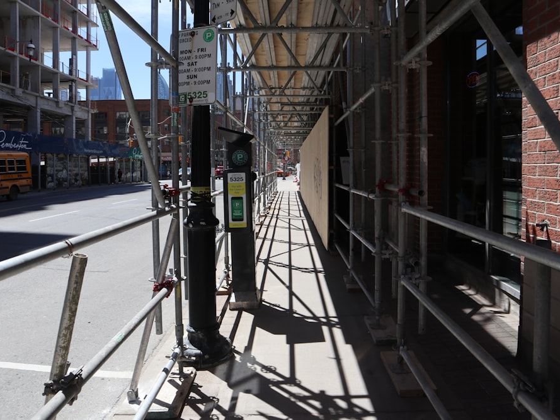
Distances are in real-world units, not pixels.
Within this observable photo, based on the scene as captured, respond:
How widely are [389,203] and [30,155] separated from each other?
28919mm

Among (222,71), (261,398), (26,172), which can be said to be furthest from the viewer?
(26,172)

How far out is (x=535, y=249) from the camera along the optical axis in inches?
63.0

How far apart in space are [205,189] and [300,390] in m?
1.79

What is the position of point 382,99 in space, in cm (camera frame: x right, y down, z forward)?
(170, -182, 793)

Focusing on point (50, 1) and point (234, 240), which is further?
point (50, 1)

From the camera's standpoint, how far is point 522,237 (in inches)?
168

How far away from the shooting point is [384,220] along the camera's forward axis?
26.7ft

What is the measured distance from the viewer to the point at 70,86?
41.1 m

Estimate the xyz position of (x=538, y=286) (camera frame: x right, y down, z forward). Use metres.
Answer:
(0.88, 0.26, 1.64)

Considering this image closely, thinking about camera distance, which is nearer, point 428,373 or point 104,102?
point 428,373

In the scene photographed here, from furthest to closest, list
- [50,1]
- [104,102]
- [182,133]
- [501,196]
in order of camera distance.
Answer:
[104,102] > [50,1] > [501,196] > [182,133]

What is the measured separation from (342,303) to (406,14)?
153 inches

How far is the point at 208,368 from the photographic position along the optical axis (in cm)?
410

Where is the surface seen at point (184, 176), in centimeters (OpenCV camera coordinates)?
(-96, -34, 482)

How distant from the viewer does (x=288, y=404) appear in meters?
3.47

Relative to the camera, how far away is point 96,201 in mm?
23120

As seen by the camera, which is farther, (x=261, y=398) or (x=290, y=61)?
(x=290, y=61)

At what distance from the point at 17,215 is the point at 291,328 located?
49.3 feet

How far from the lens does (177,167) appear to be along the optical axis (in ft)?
12.9

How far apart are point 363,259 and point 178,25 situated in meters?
5.10

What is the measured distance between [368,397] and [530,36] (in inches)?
128

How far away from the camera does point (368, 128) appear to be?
812 cm
